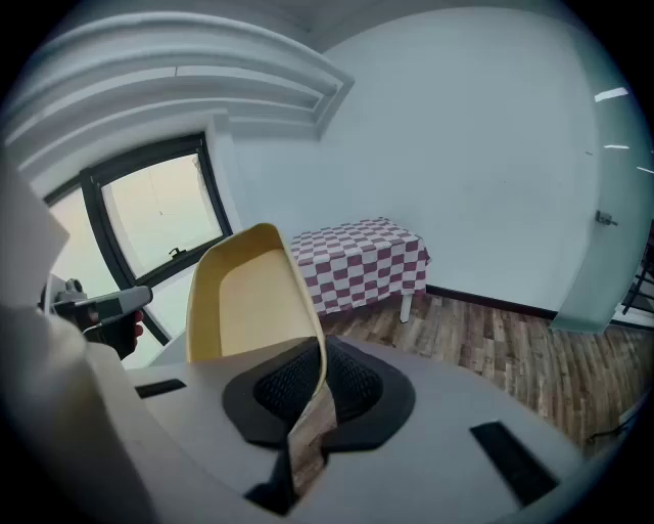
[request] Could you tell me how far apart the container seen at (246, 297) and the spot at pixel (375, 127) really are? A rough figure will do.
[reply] Around 1505mm
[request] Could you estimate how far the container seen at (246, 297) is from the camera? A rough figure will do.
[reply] Around 158mm
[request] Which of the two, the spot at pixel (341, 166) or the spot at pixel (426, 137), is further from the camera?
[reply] The spot at pixel (341, 166)
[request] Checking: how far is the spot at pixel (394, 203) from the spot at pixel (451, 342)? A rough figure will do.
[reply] Around 1225mm
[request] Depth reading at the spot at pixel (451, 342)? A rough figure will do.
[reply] Around 906mm
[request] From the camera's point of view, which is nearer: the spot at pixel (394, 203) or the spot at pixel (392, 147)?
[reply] The spot at pixel (392, 147)
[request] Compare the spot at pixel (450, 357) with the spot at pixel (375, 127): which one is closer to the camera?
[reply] The spot at pixel (450, 357)
